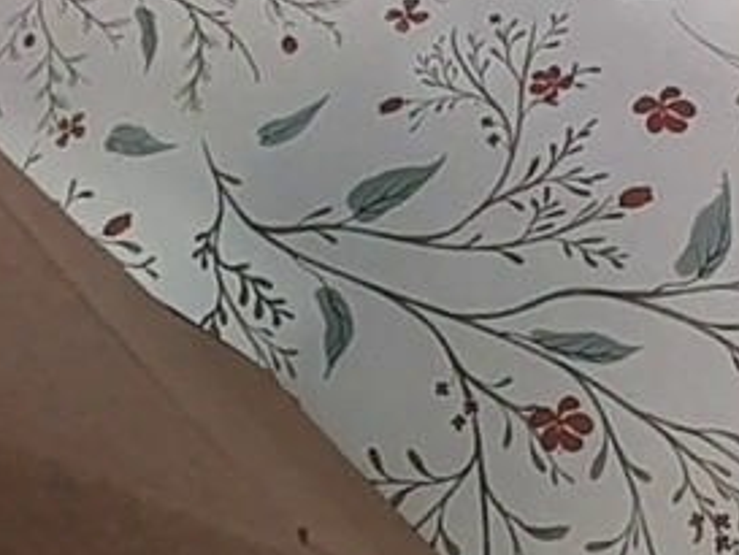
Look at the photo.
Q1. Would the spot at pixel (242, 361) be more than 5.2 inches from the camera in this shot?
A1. yes

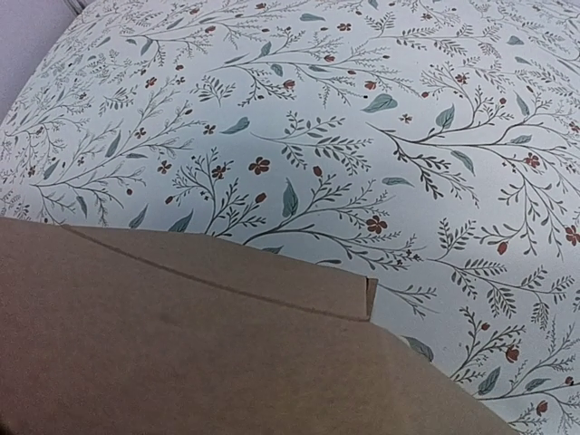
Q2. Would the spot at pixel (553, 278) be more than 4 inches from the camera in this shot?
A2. yes

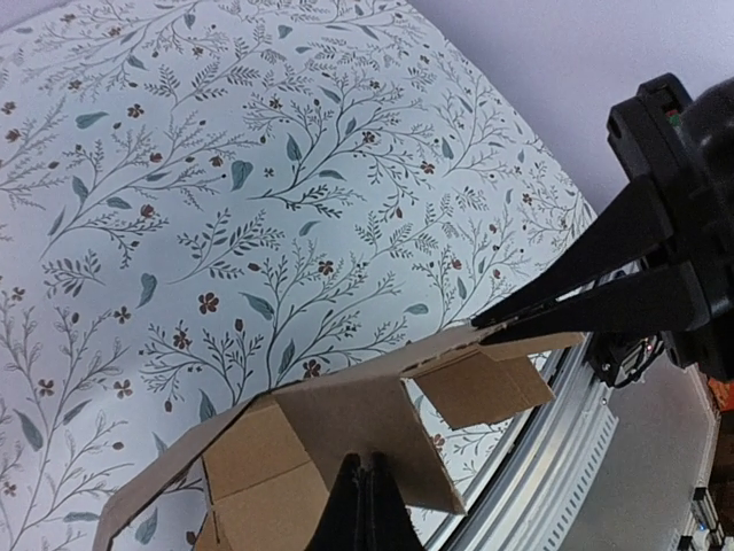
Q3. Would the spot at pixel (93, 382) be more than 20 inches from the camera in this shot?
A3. no

